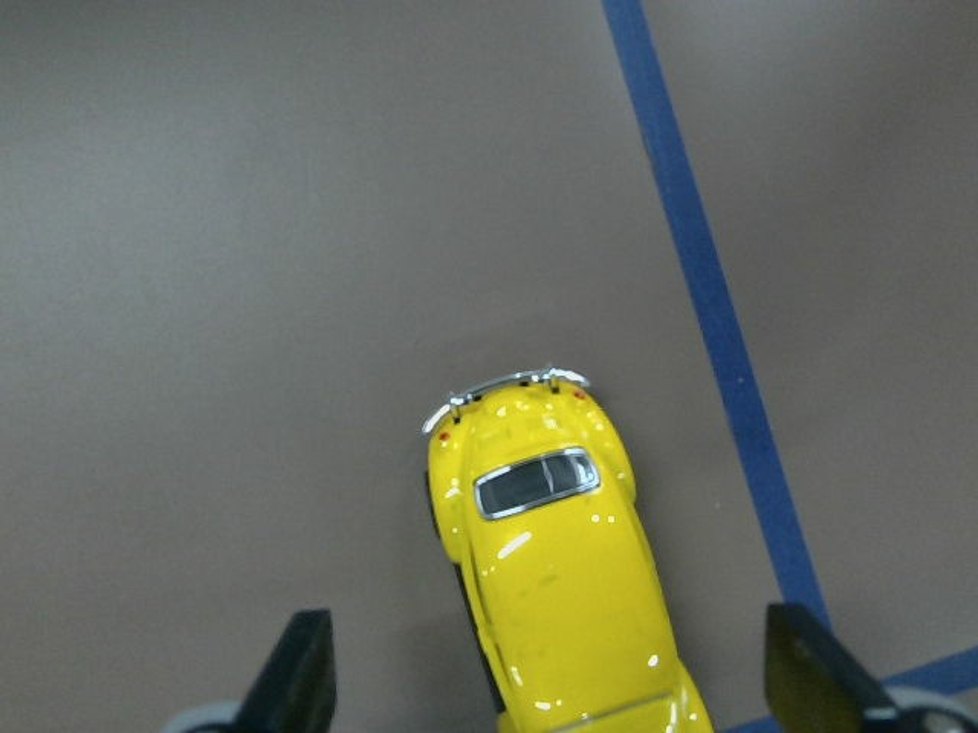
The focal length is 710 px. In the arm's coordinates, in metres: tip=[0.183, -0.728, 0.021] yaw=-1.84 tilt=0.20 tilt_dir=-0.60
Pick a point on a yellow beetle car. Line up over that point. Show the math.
Yellow beetle car: at (531, 481)
Where the gripper would land: (546, 627)
Error right in the image ~ -0.004 m
Error up in the image ~ 0.033 m
Image right, in the arm's axes = (cos(yaw), sin(yaw)) = (cos(-1.84), sin(-1.84)) = (-0.266, -0.964)
Image up, in the arm's axes = (-sin(yaw), cos(yaw)) = (0.964, -0.266)
Move = error right * image right + error up * image up = -0.004 * (-0.266, -0.964) + 0.033 * (0.964, -0.266) = (0.033, -0.005) m
New position = tip + move = (0.183, -0.728) + (0.033, -0.005) = (0.216, -0.733) m
Distance to move = sqrt(0.033**2 + (-0.005)**2) = 0.033 m
Lined up to begin with (within 0.02 m)? 0.033 >= 0.02, so no
